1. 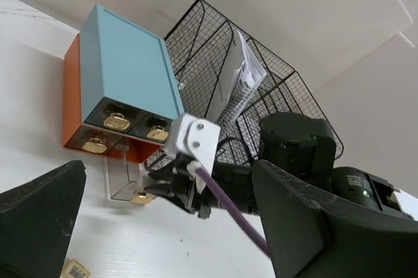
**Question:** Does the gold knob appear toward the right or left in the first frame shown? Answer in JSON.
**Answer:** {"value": "left"}

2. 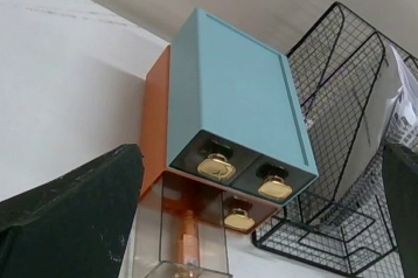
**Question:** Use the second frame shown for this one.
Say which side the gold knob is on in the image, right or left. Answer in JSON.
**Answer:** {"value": "right"}

